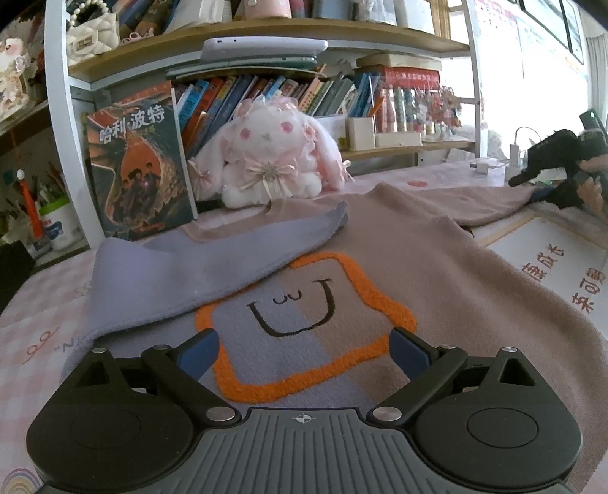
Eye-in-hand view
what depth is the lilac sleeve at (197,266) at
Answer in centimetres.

26.6 cm.

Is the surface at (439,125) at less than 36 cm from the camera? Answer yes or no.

No.

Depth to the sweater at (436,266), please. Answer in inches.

8.9 in.

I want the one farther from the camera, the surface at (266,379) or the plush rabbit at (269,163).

The plush rabbit at (269,163).

